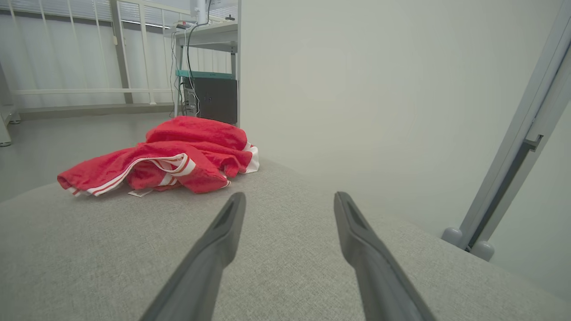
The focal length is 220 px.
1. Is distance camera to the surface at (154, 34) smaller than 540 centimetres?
Yes.
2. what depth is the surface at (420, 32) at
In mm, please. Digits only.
514
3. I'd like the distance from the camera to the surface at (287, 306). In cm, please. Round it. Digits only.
18
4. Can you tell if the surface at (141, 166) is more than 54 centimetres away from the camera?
No.
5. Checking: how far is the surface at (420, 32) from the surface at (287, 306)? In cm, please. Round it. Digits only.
65
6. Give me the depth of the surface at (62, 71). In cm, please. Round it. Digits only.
196
